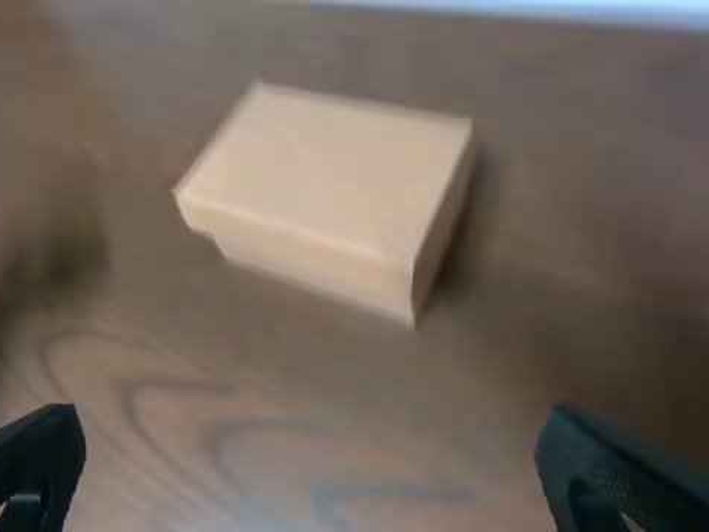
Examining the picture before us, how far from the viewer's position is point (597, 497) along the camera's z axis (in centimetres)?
8.3

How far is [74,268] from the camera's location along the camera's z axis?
47.7cm

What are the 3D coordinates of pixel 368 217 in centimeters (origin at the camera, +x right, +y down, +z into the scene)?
(0.9, -3.3, 33.2)

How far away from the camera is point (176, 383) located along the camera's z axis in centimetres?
40.1

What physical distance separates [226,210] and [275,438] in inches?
7.08

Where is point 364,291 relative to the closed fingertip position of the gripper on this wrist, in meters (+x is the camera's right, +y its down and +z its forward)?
(0.017, -0.014, 0.288)

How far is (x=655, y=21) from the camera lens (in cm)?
53.8

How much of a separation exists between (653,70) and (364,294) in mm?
380

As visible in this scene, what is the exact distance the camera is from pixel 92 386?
40.9 centimetres

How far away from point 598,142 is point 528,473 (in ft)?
1.013

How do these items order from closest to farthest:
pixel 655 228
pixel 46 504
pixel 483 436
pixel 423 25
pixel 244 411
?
pixel 46 504 < pixel 483 436 < pixel 244 411 < pixel 655 228 < pixel 423 25

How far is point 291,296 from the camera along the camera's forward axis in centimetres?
42.9

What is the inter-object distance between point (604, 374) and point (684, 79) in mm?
320

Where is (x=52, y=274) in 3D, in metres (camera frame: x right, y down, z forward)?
(-0.320, 0.009, 0.476)

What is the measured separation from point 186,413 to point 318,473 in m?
0.121

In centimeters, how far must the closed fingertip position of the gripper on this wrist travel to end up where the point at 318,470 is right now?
28.5

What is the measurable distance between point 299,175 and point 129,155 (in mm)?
302

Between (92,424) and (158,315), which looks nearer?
(92,424)

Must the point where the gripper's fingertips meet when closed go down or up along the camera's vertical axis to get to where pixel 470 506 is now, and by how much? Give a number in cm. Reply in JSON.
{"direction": "down", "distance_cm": 12.8}

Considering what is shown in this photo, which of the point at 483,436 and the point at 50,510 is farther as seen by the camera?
the point at 483,436

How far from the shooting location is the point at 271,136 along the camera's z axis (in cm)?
38.7

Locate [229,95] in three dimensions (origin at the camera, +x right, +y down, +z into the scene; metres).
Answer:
(-0.155, -0.211, 0.578)

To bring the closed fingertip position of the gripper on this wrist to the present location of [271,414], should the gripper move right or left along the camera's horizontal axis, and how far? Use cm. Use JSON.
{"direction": "left", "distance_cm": 5.7}

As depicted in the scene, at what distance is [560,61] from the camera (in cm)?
52.9

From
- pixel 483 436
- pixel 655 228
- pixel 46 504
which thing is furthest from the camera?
pixel 655 228

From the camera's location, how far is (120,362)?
16.42 inches

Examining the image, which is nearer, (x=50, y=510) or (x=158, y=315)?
(x=50, y=510)
